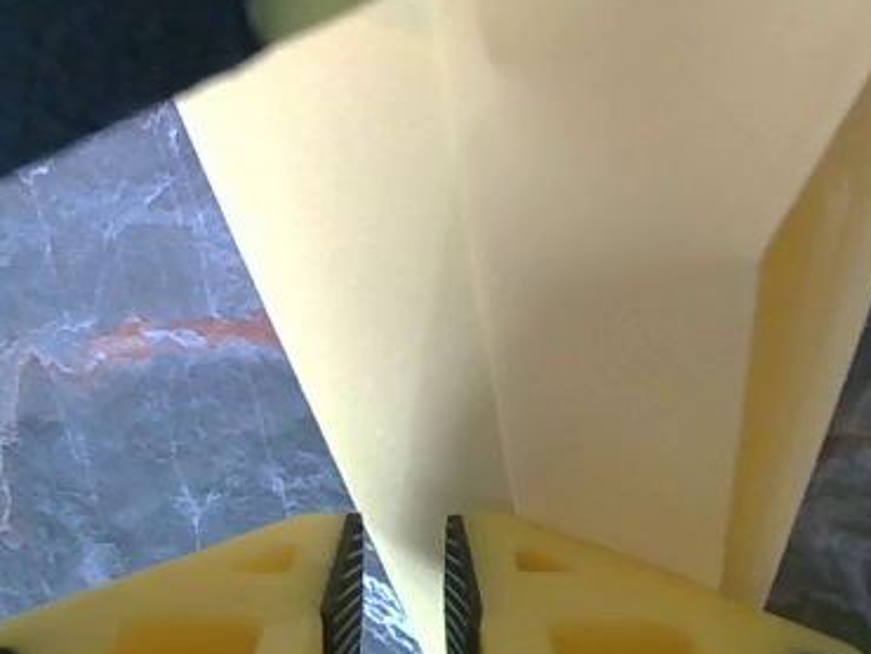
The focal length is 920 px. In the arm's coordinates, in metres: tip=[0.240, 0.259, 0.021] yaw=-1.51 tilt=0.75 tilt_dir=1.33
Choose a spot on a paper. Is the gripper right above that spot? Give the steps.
Paper: at (566, 203)
Where the gripper would land: (437, 532)
Gap right in the picture ≈ 0.014 m
Gap up in the picture ≈ 0.038 m
Picture right, in the arm's axes = (cos(yaw), sin(yaw)) = (cos(-1.51), sin(-1.51)) = (0.061, -0.998)
Picture up, in the arm's axes = (-sin(yaw), cos(yaw)) = (0.998, 0.061)
Move = gap right × picture right + gap up × picture up = 0.014 × (0.061, -0.998) + 0.038 × (0.998, 0.061) = (0.039, -0.012) m
Goal = tip + move = (0.240, 0.259) + (0.039, -0.012) = (0.279, 0.247) m
Distance to move = √(0.039² + (-0.012)²) = 0.041 m
Lined up (within 0.02 m)? 0.041 ≥ 0.02, so no
